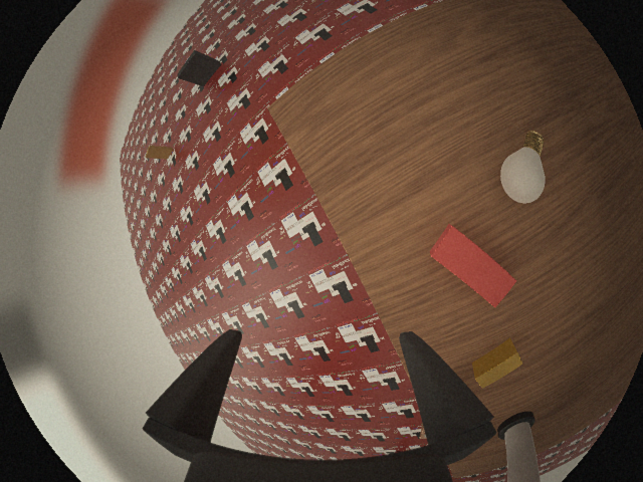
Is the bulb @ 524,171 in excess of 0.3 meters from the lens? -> no
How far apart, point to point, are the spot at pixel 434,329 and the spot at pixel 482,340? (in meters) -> Estimated: 0.085 meters.
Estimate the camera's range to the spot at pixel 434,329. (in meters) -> Maybe 0.258 meters.
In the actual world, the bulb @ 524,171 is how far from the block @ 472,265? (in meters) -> Roughly 0.124 meters in a straight line.
